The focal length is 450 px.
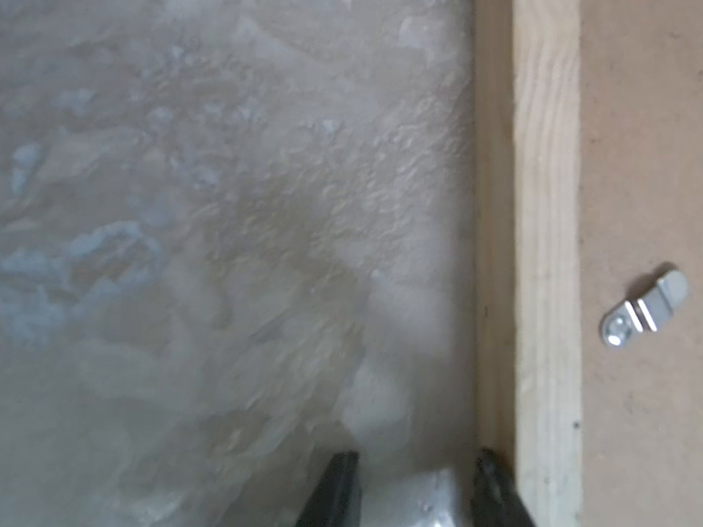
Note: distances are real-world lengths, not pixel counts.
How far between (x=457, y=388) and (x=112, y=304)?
74mm

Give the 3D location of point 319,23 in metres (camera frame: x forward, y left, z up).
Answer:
(0.094, 0.007, 0.048)

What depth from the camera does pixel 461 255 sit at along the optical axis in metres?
0.101

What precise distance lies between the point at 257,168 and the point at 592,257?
0.083 m

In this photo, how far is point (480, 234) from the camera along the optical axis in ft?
0.323

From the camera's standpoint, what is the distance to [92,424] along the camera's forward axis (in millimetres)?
99

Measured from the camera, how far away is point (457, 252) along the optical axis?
101 mm

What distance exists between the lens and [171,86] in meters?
0.094

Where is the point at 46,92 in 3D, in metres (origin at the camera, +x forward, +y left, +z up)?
(0.092, 0.057, 0.031)

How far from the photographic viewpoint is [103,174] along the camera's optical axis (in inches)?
3.72

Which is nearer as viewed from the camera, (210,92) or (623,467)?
(210,92)

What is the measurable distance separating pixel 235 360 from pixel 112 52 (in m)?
0.062

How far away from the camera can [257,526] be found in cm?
10.4

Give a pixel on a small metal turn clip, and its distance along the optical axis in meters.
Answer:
[644,313], 0.110 meters

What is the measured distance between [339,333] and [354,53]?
5.7 centimetres

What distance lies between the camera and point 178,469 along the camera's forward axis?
0.332 ft
